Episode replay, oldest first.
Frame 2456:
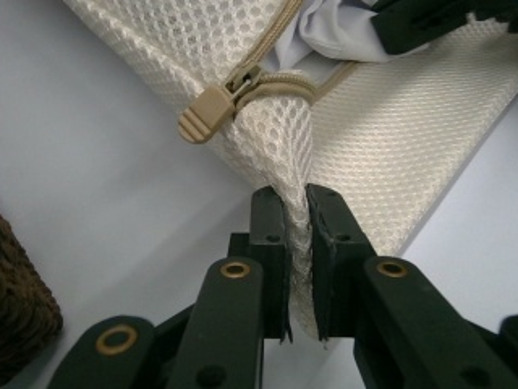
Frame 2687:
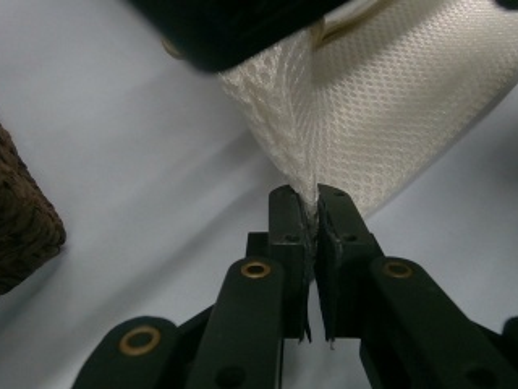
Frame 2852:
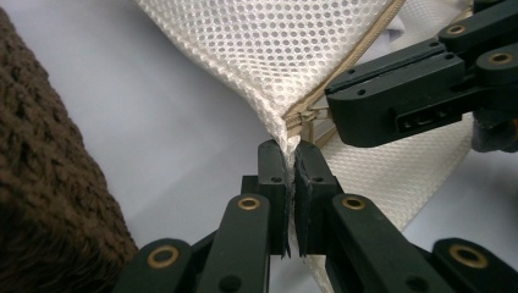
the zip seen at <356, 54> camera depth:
4.1 in.
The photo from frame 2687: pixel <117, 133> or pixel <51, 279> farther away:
Pixel <117, 133>.
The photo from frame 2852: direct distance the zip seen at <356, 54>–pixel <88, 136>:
5.8 in.
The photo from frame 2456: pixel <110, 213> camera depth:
5.2 in.
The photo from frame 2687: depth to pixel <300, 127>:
4.0 in.
